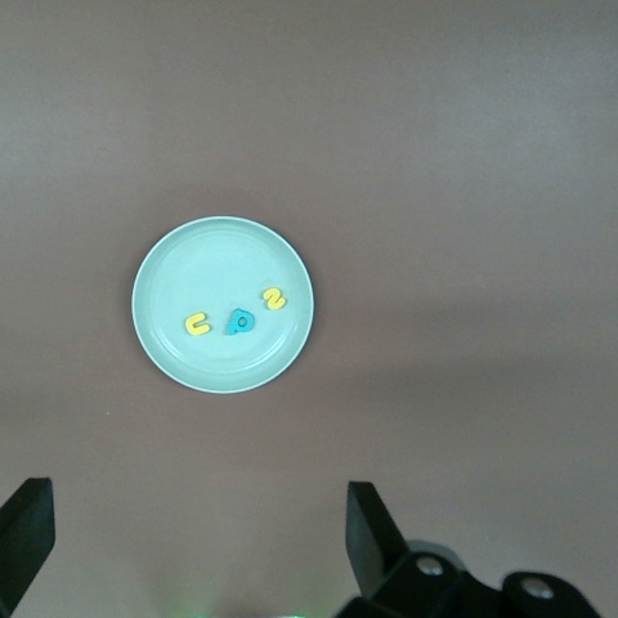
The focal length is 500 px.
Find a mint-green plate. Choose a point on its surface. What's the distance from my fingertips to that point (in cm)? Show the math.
Where the fingertips would meet: pixel (204, 492), depth ≈ 16.4 cm
Mint-green plate: pixel (213, 267), depth ≈ 55.5 cm
Forward = object depth − fingertip depth = 55.5 − 16.4 = 39.1 cm
Right of the fingertips ≈ -1.6 cm
Down from the fingertips ≈ -10.8 cm
Total distance = √(forward² + right² + down²) = √(39.1² + (-1.6)² + (-10.8)²) = 40.6 cm
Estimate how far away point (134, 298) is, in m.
0.543
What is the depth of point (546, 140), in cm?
53.4
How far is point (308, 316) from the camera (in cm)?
55.1
